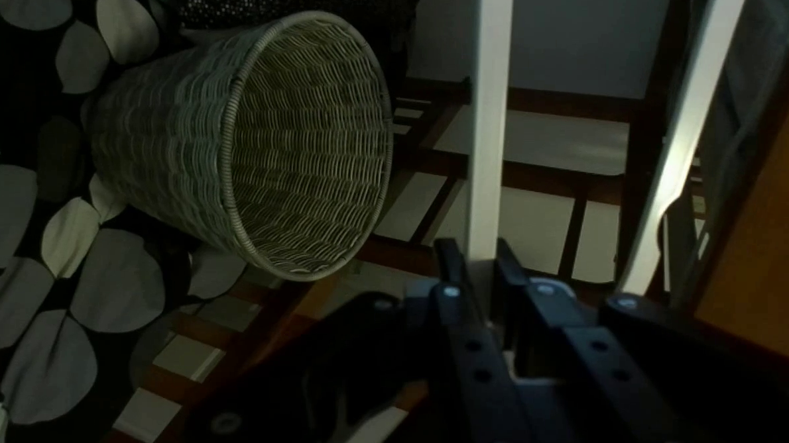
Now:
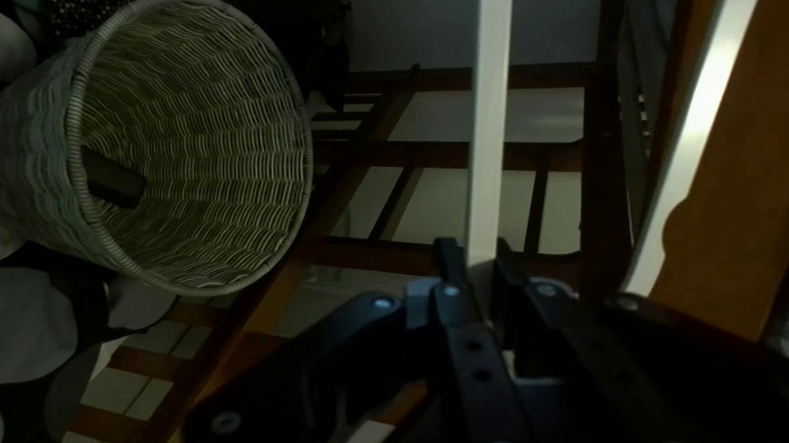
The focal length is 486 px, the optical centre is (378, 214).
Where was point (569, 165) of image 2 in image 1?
[607, 197]
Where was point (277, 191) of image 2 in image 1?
[354, 192]
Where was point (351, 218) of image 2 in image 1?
[392, 219]
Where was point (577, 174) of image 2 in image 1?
[615, 207]
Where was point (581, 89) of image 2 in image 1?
[626, 125]
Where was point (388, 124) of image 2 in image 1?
[436, 133]
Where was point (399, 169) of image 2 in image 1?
[443, 178]
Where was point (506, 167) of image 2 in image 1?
[546, 191]
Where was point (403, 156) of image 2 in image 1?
[447, 166]
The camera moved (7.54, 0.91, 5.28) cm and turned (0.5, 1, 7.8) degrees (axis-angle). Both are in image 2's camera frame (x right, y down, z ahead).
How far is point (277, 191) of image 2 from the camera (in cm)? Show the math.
Match in image 1: (354, 192)
Lens distortion: small
With the camera's turn undone = (354, 192) rotated by (-0.5, -1, -7.8) degrees = (343, 200)
Shift in x = 343 - 277 = 66 px
Pixels from centre = 343 - 378 = -35 px
Depth = (focal length · move right - pixels from centre · move ahead) / shift = (486 · 7.54 - (-35) · 5.28) / 66 = (3664.44 - (-184.8)) / 66 = 3849.24 / 66 = 58.3 cm
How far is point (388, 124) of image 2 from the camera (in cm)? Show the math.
Match in image 1: (436, 133)
Lens distortion: small
With the camera's turn undone = (436, 133) rotated by (-0.5, -1, -7.8) degrees = (416, 131)
Shift in x = 416 - 388 = 28 px
Pixels from centre = 416 - 378 = 38 px
Depth = (focal length · move right - pixels from centre · move ahead) / shift = (486 · 7.54 - 38 · 5.28) / 28 = (3664.44 - 200.64) / 28 = 3463.8 / 28 = 123.7 cm
